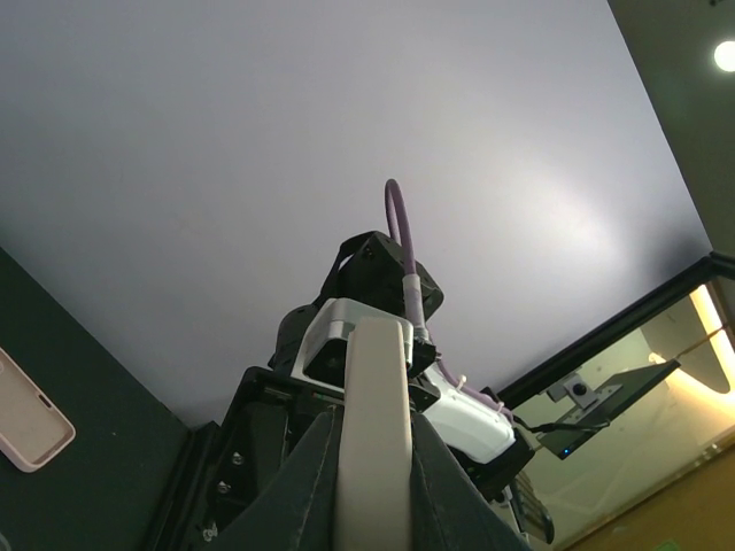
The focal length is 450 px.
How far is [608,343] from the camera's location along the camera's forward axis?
2.672ft

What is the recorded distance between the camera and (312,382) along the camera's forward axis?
241mm

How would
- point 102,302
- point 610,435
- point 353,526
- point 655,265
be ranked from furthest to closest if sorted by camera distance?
1. point 610,435
2. point 655,265
3. point 102,302
4. point 353,526

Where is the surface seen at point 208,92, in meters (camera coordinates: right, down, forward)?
(-0.230, -0.267, 0.643)

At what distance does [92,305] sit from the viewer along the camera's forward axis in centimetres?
68.4

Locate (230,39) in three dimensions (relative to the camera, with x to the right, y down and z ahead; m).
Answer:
(-0.195, -0.337, 0.630)

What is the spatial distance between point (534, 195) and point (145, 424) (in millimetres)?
699

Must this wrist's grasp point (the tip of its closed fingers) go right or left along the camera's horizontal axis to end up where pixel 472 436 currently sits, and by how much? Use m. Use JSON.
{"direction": "right", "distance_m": 0.102}

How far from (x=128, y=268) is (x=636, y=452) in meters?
3.187

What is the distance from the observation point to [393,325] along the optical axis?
10.3 centimetres

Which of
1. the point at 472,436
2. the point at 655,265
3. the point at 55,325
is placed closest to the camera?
the point at 472,436

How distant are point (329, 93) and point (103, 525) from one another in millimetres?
619

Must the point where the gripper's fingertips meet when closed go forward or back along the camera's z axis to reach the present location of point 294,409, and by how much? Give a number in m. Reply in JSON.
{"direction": "forward", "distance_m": 0.130}

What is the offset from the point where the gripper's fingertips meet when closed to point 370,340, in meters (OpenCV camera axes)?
(0.000, -0.020, 0.003)

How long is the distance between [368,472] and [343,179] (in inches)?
25.88

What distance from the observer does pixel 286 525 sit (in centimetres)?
5.3

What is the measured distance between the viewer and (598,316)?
0.816m

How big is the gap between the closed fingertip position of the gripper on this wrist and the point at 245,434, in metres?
0.149

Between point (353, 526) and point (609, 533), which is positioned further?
point (609, 533)

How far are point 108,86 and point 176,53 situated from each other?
0.344 ft

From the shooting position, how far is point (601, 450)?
110.17 inches

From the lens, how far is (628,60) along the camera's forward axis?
713 mm

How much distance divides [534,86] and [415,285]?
590mm

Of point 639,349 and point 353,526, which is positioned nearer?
point 353,526

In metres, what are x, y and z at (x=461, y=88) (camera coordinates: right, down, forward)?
(0.141, -0.291, 0.689)

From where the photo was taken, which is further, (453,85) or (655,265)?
(655,265)

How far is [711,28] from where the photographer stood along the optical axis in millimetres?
1744
